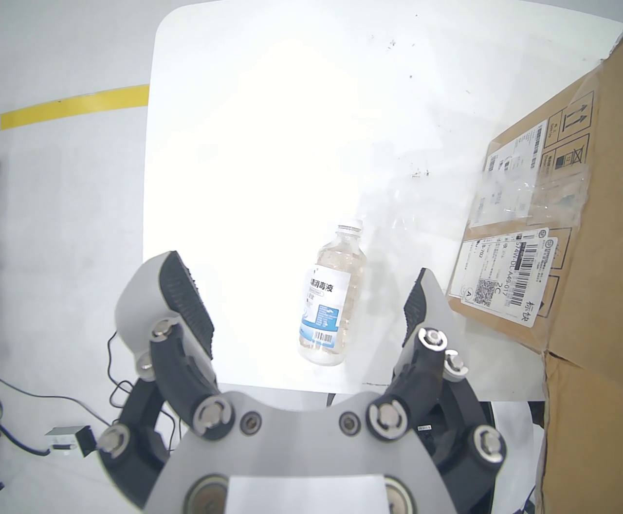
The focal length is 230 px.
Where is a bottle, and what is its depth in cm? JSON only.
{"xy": [334, 291], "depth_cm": 26.6}
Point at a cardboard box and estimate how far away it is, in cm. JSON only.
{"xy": [539, 268], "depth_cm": 17.8}
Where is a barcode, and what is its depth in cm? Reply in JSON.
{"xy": [520, 288], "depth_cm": 19.9}
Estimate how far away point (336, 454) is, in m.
0.052
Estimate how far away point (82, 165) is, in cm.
102.5
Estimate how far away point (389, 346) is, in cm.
33.0
